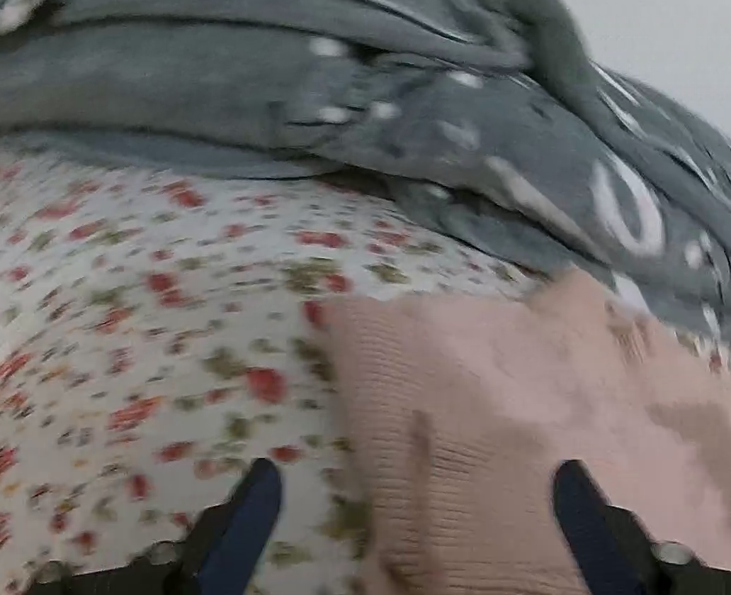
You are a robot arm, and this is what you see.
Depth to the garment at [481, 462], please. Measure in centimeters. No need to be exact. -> 15 centimeters
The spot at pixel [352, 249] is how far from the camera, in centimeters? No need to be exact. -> 30 centimeters
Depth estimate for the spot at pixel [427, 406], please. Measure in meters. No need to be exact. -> 0.17 meters
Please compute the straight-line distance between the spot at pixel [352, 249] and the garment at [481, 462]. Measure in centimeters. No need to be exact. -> 18 centimeters
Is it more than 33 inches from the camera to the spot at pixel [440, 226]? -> nope
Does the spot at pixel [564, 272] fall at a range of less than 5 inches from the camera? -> nope
